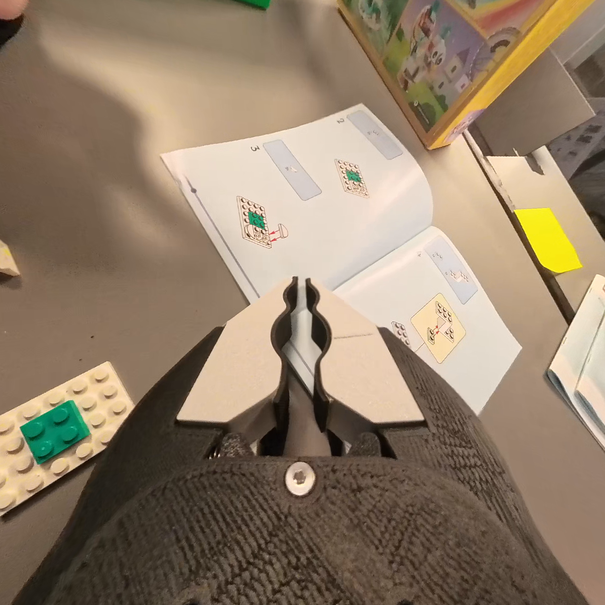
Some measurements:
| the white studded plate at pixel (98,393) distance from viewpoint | 10.9 centimetres. |
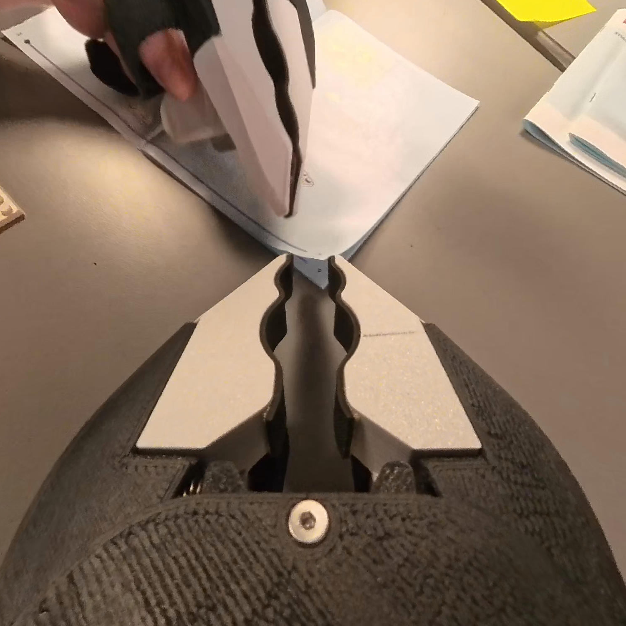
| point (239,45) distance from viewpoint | 11.4 centimetres. |
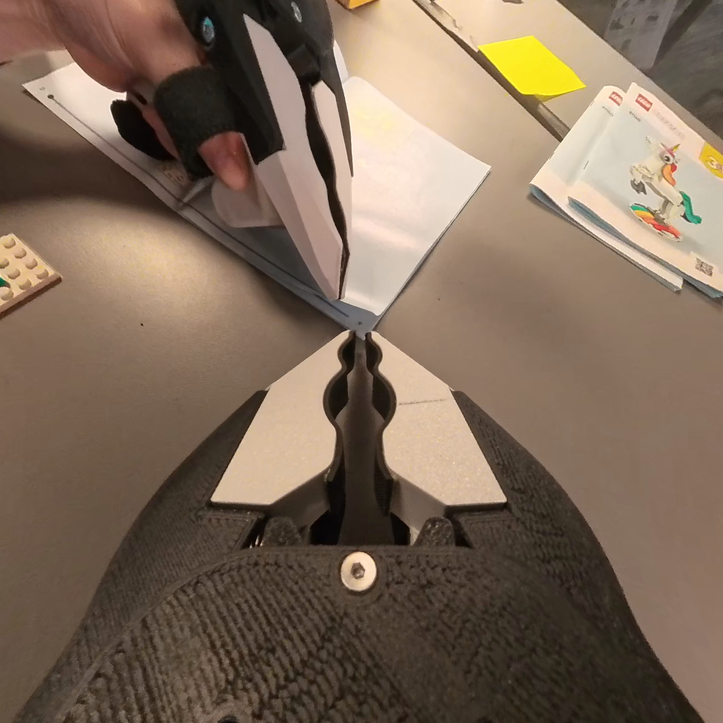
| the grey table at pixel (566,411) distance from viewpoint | 16.9 centimetres. |
